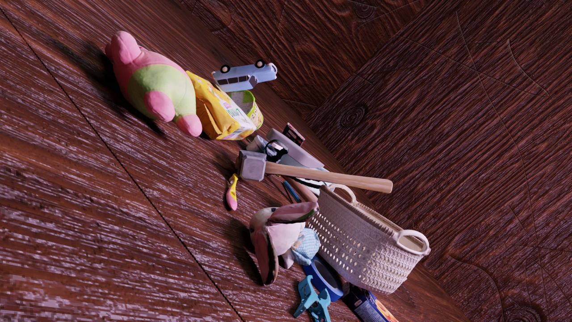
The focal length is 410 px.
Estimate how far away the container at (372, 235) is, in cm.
83.2
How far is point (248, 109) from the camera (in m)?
1.131
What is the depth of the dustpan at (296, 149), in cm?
114.1
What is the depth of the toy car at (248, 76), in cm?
96.8
